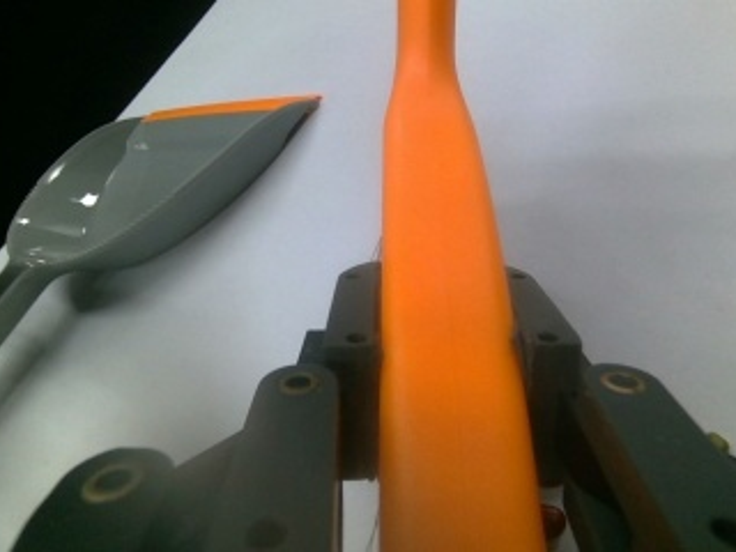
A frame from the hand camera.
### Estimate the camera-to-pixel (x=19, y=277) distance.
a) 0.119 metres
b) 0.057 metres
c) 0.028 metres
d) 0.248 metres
d

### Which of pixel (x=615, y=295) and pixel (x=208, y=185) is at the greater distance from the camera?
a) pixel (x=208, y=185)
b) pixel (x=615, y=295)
a

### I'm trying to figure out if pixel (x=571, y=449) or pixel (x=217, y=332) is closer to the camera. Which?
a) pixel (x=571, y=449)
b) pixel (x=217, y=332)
a

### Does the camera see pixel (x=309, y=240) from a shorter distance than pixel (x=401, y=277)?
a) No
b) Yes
a

